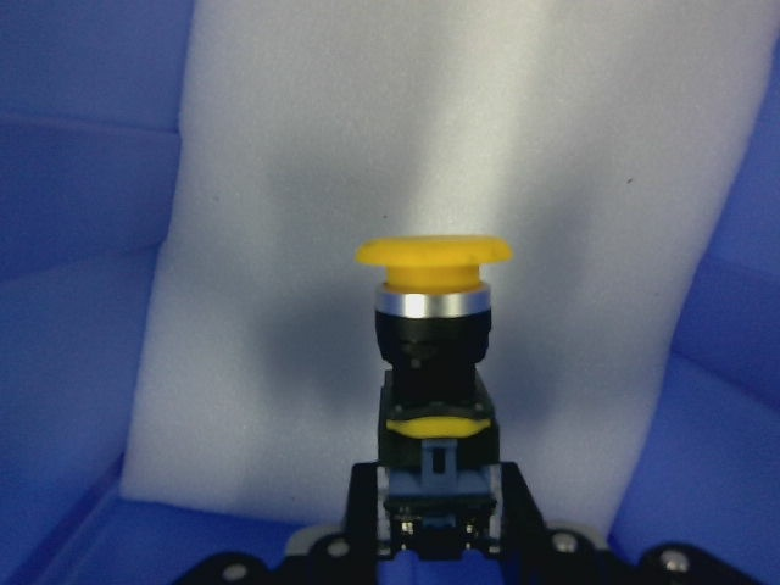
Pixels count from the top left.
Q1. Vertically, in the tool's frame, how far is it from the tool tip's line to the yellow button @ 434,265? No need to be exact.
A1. 7 cm up

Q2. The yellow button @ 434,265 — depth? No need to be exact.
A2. 13 cm

